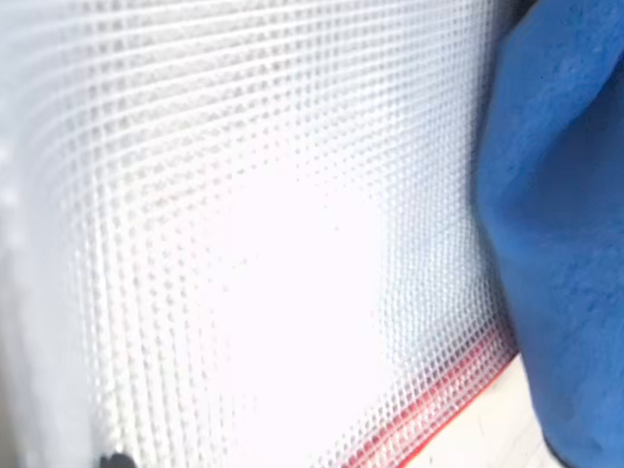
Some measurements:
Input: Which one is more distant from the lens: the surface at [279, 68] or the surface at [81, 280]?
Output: the surface at [279, 68]
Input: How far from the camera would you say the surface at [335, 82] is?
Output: ~124 mm
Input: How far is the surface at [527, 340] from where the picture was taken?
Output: ~196 mm
